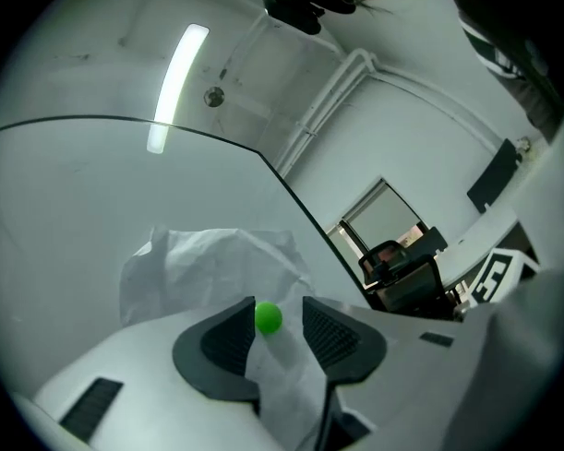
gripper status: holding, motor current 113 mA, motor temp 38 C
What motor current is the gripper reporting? The gripper motor current is 113 mA.
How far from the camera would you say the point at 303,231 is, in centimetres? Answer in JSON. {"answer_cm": 27.9}
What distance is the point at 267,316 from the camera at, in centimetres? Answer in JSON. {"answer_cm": 11.1}
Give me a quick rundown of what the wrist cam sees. Indoor room seen at a tilt through a wide-angle lens, with two dark gripper fingers in front and a small ball between them. Behind them is crumpled white material on a pale surface, with a large flat panel further back. Office chairs and a window-like opening are off to the right, and a lit tube light is on the ceiling.
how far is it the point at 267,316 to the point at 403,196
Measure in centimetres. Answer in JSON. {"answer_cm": 180.2}
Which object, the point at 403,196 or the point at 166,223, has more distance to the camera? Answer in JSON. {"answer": "point at 403,196"}
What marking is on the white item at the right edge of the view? It has a blocky black-and-white pattern, like a fiducial tag.
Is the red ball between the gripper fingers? No red one, the ball is green.
